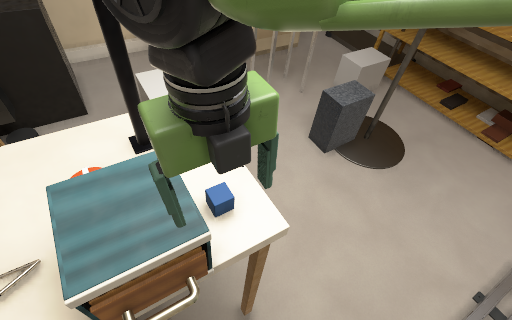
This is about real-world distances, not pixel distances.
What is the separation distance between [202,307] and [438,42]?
2663 millimetres

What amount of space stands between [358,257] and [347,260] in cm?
6.4

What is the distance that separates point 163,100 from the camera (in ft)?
0.751

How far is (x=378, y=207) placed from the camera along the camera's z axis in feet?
5.398

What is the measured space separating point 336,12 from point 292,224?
58.54 inches

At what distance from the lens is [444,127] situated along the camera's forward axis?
7.268 feet

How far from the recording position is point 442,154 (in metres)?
2.002

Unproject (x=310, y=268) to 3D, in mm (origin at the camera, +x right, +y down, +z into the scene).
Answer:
(267, 532, 1368)

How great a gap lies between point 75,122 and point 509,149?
3.078 m

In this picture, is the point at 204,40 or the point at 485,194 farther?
the point at 485,194

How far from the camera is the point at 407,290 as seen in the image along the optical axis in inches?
52.66

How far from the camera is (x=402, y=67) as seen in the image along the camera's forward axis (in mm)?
1590

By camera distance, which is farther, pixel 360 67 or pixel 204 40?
pixel 360 67

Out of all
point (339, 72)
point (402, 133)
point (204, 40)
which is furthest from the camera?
point (339, 72)

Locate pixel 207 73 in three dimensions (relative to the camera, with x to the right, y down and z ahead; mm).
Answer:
(-30, -54, 174)

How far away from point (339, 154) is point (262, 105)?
1770 millimetres

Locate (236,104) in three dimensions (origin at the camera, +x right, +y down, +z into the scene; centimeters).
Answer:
(-1.5, -4.2, 21.2)

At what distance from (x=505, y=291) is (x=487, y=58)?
181.5 cm

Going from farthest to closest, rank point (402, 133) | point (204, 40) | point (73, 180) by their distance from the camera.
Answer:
point (402, 133), point (73, 180), point (204, 40)

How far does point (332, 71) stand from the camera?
8.675 ft

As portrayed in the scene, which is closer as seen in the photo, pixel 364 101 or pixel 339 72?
pixel 364 101

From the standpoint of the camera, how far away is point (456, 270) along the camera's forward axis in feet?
4.679

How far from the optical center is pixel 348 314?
1.244 metres
